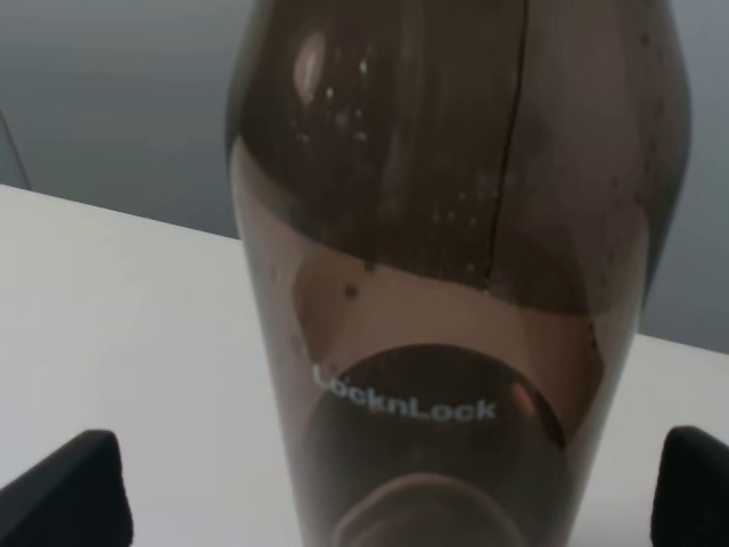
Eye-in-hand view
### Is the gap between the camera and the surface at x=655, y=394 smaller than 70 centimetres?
Yes

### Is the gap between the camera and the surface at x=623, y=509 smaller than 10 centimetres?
No

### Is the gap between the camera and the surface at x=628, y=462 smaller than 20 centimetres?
No

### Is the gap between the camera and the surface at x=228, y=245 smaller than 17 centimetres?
No

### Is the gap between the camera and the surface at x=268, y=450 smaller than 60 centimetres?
Yes

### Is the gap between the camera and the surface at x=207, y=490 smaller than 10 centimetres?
No

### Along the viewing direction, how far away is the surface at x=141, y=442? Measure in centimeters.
27.6

